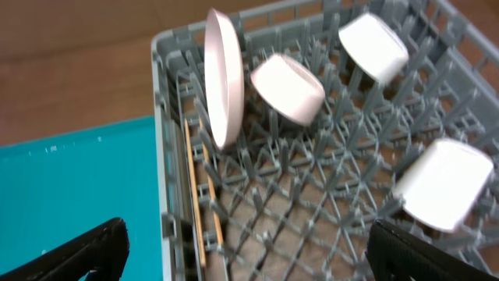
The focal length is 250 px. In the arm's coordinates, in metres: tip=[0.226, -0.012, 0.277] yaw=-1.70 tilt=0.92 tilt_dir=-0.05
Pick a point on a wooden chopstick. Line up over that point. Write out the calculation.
Wooden chopstick: at (188, 133)
Spot straight below the gripper: (270, 262)
Offset right in the image ≈ -0.134 m
Offset up in the image ≈ 0.203 m
Image right, in the arm's axes = (cos(yaw), sin(yaw)) = (cos(-1.70), sin(-1.70)) = (-0.129, -0.992)
Image up, in the arm's axes = (-sin(yaw), cos(yaw)) = (0.992, -0.129)
Move = offset right × image right + offset up × image up = -0.134 × (-0.129, -0.992) + 0.203 × (0.992, -0.129) = (0.219, 0.107) m
Target = tip + move = (0.226, -0.012) + (0.219, 0.107) = (0.445, 0.095) m
Distance to move = √(0.219² + 0.107²) = 0.244 m
Lined up already (within 0.02 m)? 0.244 ≥ 0.02, so no
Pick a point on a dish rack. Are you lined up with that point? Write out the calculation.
Dish rack: at (266, 243)
Spot straight below the gripper: (270, 262)
Offset right in the image ≈ -0.004 m
Offset up in the image ≈ 0.024 m
Image right, in the arm's axes = (cos(yaw), sin(yaw)) = (cos(-1.70), sin(-1.70)) = (-0.129, -0.992)
Image up, in the arm's axes = (-sin(yaw), cos(yaw)) = (0.992, -0.129)
Move = offset right × image right + offset up × image up = -0.004 × (-0.129, -0.992) + 0.024 × (0.992, -0.129) = (0.024, 0.001) m
Target = tip + move = (0.226, -0.012) + (0.024, 0.001) = (0.250, -0.011) m
Distance to move = √(0.024² + 0.001²) = 0.024 m
Lined up (within 0.02 m)? 0.024 ≥ 0.02, so no
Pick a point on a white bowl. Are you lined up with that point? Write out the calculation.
White bowl: at (288, 86)
Spot straight below the gripper: (270, 262)
Offset right in the image ≈ 0.036 m
Offset up in the image ≈ 0.205 m
Image right, in the arm's axes = (cos(yaw), sin(yaw)) = (cos(-1.70), sin(-1.70)) = (-0.129, -0.992)
Image up, in the arm's axes = (-sin(yaw), cos(yaw)) = (0.992, -0.129)
Move = offset right × image right + offset up × image up = 0.036 × (-0.129, -0.992) + 0.205 × (0.992, -0.129) = (0.199, -0.062) m
Target = tip + move = (0.226, -0.012) + (0.199, -0.062) = (0.425, -0.074) m
Distance to move = √(0.199² + (-0.062)²) = 0.208 m
Lined up (within 0.02 m)? 0.208 ≥ 0.02, so no
